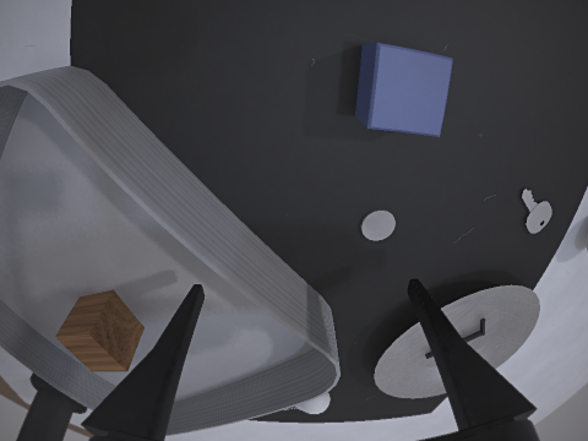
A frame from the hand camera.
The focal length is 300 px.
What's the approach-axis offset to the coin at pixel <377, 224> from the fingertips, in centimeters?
2.5 centimeters
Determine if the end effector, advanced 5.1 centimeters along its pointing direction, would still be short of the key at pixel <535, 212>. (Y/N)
N
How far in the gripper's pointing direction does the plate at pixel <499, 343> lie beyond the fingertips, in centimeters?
2.3 centimeters
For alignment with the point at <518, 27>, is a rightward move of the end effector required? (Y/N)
Y
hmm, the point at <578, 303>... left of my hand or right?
Right
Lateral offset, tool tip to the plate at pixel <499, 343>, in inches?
6.9 inches to the right
